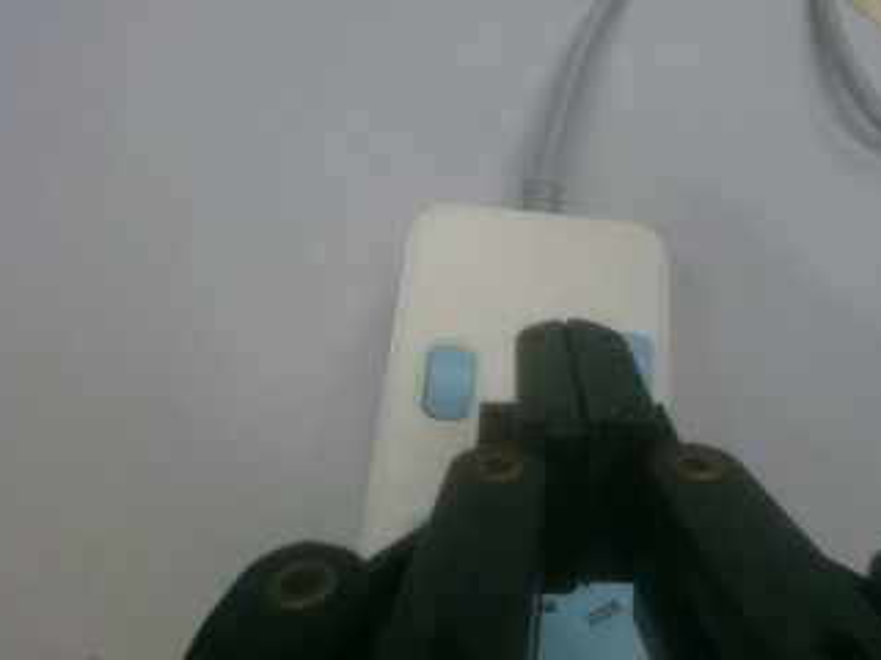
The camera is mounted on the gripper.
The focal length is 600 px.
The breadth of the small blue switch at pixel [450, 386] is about 0.011 meters.
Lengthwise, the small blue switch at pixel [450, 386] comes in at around 0.018 meters.
